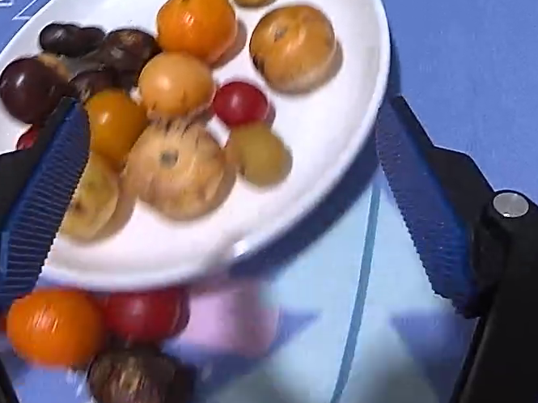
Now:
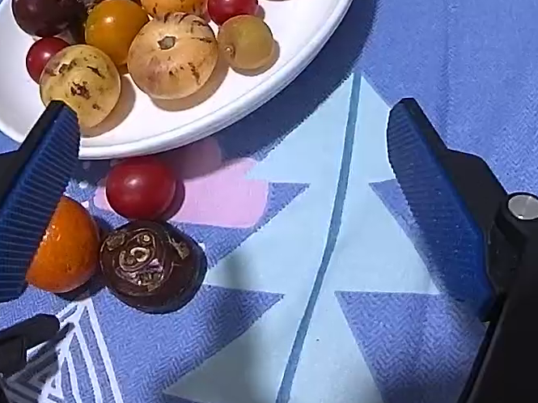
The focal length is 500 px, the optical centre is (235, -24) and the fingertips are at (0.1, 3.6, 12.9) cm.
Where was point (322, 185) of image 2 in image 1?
[336, 315]
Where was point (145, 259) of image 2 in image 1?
[138, 389]
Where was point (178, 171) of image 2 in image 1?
[182, 294]
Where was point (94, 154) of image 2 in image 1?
[89, 282]
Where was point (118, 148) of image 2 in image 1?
[114, 279]
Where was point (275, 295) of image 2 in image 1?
out of view
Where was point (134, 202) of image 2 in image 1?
[132, 329]
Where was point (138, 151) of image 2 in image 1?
[135, 287]
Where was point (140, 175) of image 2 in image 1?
[139, 302]
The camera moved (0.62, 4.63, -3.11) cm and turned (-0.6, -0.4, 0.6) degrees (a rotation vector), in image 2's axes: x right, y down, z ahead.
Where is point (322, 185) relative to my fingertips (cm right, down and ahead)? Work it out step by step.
In image 1: (336, 315)
Lens distortion: too large to triangulate
Depth by eye ≈ 19.9 cm
Right of the camera ≈ 3.7 cm
Down from the camera ≈ 9.0 cm
Offset = (right, down, depth) - fingertips = (3.7, 9.0, 19.9) - (0.1, 3.6, 12.9) = (3.6, 5.4, 7.0) cm
Between the fingers? no
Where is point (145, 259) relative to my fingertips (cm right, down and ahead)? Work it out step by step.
In image 1: (138, 389)
Lens distortion: too large to triangulate
Depth by eye ≈ 17.5 cm
Right of the camera ≈ -3.6 cm
Down from the camera ≈ 11.3 cm
Offset = (right, down, depth) - fingertips = (-3.6, 11.3, 17.5) - (0.1, 3.6, 12.9) = (-3.7, 7.7, 4.6) cm
Between the fingers? no
